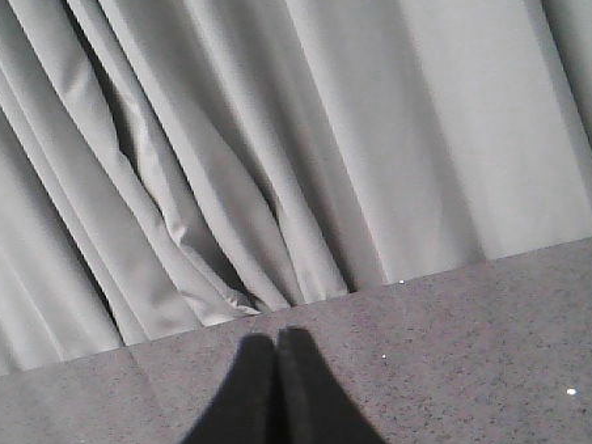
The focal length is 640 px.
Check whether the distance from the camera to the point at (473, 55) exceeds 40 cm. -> yes
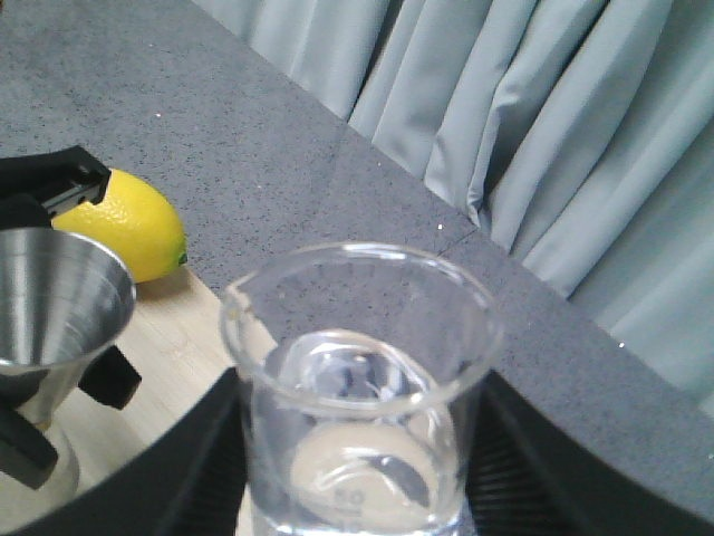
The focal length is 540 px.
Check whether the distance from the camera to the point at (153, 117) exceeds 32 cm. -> yes
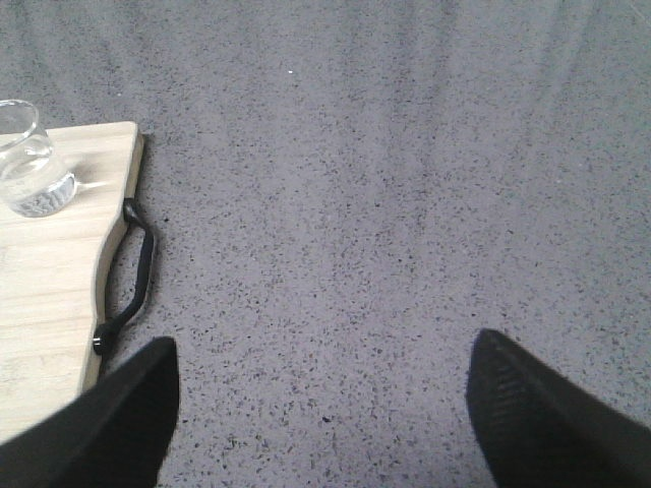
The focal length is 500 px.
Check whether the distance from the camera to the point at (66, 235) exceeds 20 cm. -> yes
